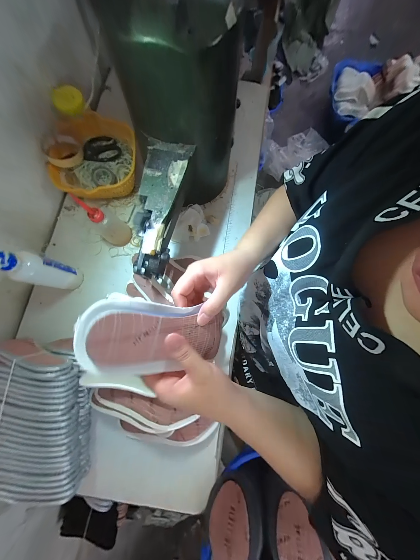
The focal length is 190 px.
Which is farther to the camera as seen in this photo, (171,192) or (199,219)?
(199,219)

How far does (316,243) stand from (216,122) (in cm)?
36.7

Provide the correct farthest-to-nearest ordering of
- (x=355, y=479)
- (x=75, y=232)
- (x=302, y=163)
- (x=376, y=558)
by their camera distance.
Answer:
(x=75, y=232)
(x=302, y=163)
(x=376, y=558)
(x=355, y=479)

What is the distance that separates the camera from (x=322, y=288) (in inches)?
8.32

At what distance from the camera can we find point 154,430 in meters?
0.344

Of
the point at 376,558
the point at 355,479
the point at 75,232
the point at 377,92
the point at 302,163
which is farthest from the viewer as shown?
the point at 377,92

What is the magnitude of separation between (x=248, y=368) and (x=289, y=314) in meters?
0.317

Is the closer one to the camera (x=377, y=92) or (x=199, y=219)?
(x=199, y=219)

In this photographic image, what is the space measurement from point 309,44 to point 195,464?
2437mm

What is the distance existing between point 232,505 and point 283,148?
184.3 centimetres

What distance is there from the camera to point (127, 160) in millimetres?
497

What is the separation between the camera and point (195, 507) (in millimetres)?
391

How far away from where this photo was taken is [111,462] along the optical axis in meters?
0.401

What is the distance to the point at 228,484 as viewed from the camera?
0.395 metres

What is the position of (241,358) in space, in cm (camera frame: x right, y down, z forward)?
(8.7, 22.1, 51.9)

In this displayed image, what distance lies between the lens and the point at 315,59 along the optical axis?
1.376 meters

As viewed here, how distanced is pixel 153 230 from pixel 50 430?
365mm

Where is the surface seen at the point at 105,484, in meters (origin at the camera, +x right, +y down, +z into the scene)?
(-0.220, 0.429, 0.389)

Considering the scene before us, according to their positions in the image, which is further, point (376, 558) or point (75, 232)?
point (75, 232)

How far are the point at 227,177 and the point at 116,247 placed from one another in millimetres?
365

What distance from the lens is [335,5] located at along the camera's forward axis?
122.5cm

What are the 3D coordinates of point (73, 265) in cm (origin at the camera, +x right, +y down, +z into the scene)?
(-35.9, -3.8, 48.8)

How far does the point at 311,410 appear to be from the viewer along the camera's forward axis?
224 mm
